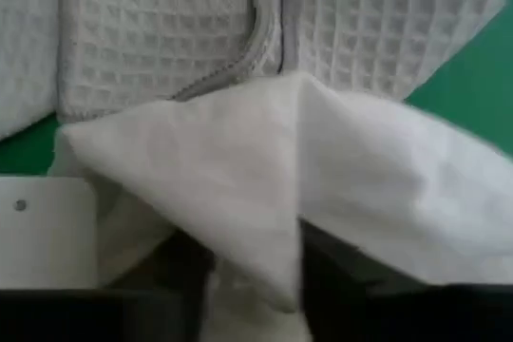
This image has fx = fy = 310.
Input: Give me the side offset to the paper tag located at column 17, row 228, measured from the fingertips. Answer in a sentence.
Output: Measured sideways from the fingers, the position of the paper tag located at column 17, row 228 is 6.3 centimetres left.
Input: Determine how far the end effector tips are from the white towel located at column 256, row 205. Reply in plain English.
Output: Straight-line range from the fingertips to the white towel located at column 256, row 205: 3.1 centimetres.
